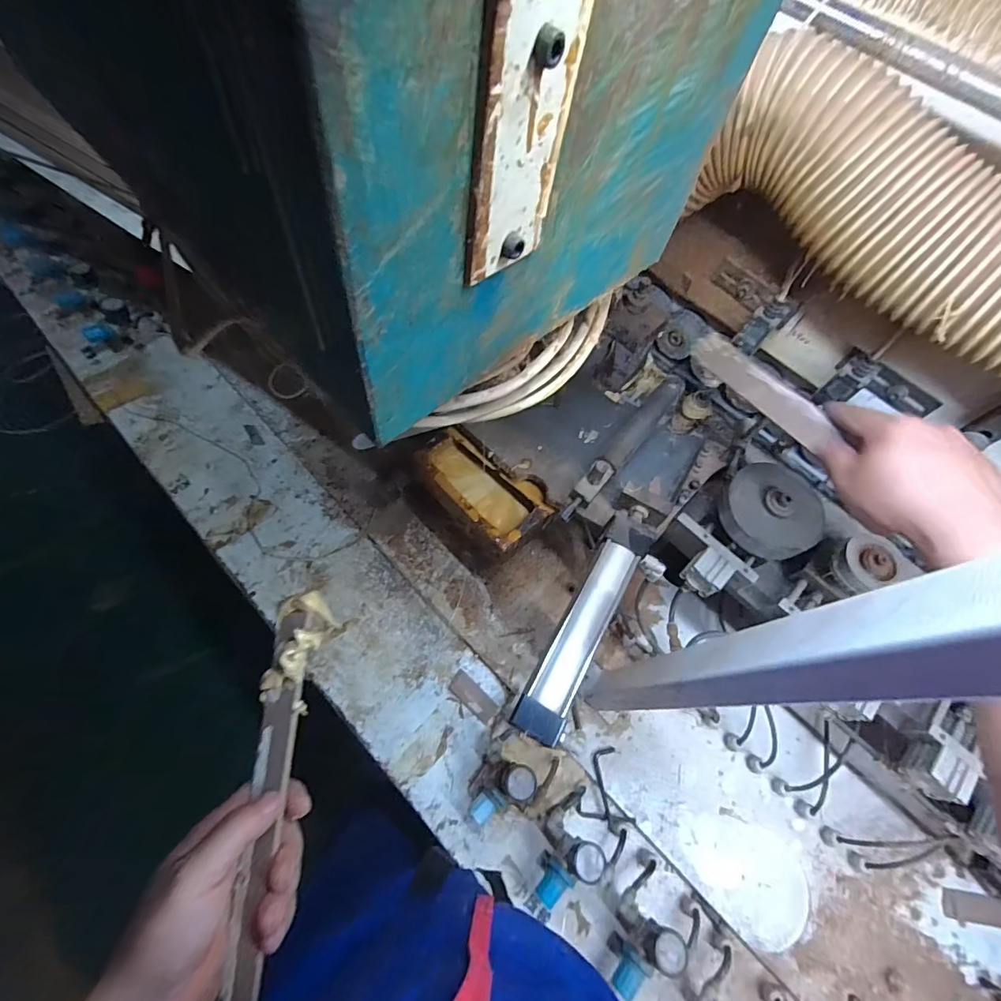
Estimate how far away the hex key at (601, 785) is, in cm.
64.4
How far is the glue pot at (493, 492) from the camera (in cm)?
64.7
